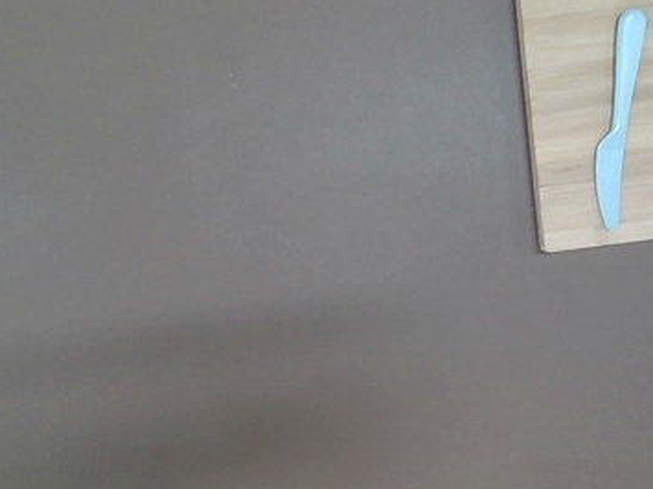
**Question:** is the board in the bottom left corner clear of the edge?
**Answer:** The board is actually in the top right corner, and it runs out of the frame there.

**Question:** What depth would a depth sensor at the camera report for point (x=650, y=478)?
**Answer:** approximately 23.9 inches

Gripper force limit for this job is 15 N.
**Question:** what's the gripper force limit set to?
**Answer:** The gripper force limit is 15 N.

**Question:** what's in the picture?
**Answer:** A light blue plastic-looking knife lying on a pale wooden board at the top right of a mostly empty grey surface.

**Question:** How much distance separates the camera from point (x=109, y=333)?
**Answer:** approximately 24.6 inches

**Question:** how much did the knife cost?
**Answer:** can't tell from a photo

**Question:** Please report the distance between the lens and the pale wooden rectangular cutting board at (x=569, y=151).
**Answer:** approximately 23.0 inches

